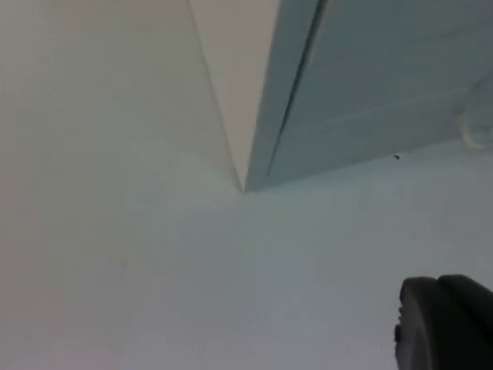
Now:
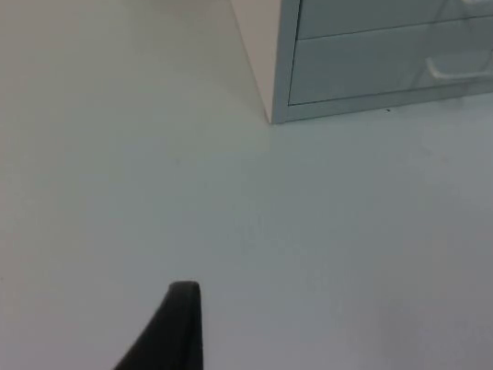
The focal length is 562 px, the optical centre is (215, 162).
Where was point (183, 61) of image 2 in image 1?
[122, 85]
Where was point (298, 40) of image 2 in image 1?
[281, 132]
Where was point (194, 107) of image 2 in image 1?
[142, 166]
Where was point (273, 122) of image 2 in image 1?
[248, 190]
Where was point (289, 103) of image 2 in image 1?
[268, 175]
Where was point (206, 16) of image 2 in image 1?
out of view
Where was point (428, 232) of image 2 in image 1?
hidden
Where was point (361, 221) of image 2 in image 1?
[366, 344]
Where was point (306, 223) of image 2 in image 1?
[297, 352]
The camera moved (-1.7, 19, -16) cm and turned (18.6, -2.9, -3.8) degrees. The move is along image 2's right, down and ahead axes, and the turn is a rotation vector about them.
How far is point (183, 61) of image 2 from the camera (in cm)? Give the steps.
Same point in image 1: (122, 85)
Lens distortion: small
Corrected for the turn = (122, 85) rotated by (-18.6, 2.9, 3.8) degrees = (150, 264)
Parallax in y = 264 − 61 = 203 px
Pixels from centre = 264 − 162 = 102 px
Depth = (focal length × move down − pixels from centre × move ahead) / parallax = (562 × 19 − 102 × (-16)) / 203 = (10678 − (-1632)) / 203 = 12310 / 203 = 60.6 cm
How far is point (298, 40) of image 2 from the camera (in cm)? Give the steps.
Same point in image 1: (281, 132)
Lens distortion: small
Corrected for the turn = (281, 132) rotated by (-18.6, 2.9, 3.8) degrees = (309, 324)
Parallax in y = 324 − 40 = 284 px
Pixels from centre = 324 − 162 = 162 px
Depth = (focal length × move down − pixels from centre × move ahead) / parallax = (562 × 19 − 162 × (-16)) / 284 = (10678 − (-2592)) / 284 = 13270 / 284 = 46.7 cm
